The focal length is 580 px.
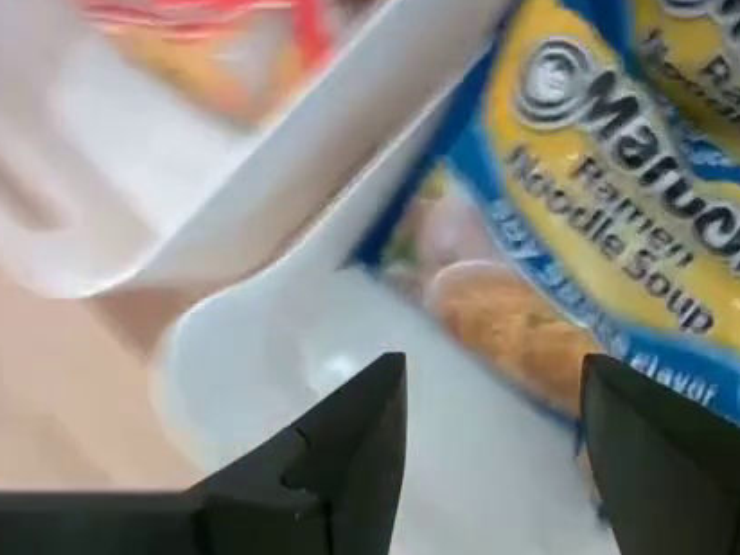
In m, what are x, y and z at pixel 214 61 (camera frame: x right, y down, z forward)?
(-0.049, -0.069, 0.192)

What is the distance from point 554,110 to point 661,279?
0.160 feet

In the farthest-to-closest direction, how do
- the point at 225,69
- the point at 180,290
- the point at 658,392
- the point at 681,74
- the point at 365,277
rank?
1. the point at 180,290
2. the point at 365,277
3. the point at 225,69
4. the point at 681,74
5. the point at 658,392

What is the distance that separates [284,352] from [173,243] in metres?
0.071

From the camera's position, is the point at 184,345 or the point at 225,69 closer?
the point at 184,345

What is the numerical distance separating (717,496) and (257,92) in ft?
0.564

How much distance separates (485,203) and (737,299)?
68 millimetres

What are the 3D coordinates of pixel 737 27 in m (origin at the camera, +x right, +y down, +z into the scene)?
(0.076, -0.052, 0.111)

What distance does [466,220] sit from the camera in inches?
6.60

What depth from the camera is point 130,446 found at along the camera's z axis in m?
0.248

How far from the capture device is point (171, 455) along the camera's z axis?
24.3cm

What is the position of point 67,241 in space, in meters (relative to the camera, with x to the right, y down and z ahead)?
(-0.127, -0.015, 0.261)

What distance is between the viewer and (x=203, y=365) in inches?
6.46

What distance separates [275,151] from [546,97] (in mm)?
75

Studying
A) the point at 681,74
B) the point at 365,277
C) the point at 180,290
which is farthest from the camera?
the point at 180,290

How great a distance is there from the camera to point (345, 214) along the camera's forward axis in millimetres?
182

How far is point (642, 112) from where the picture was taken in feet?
0.414

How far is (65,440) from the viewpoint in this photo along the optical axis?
0.255 m

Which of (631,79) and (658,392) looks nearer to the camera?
(658,392)

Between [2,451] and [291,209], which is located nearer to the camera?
[291,209]

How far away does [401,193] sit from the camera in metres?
0.187

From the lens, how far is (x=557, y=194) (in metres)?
0.142
